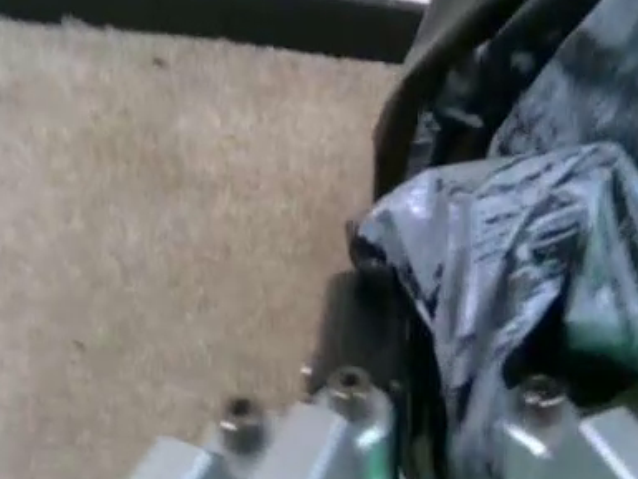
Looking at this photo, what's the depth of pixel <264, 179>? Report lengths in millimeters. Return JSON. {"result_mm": 441}
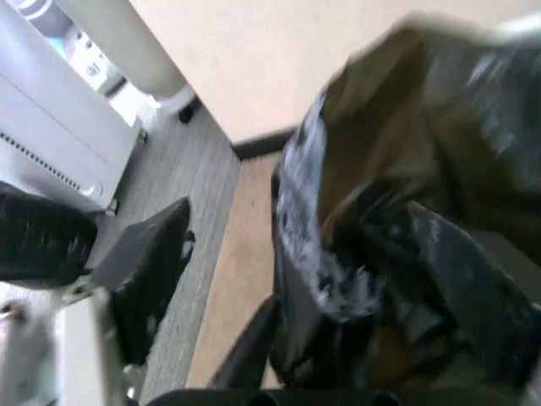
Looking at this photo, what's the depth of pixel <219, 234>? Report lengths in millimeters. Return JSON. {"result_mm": 745}
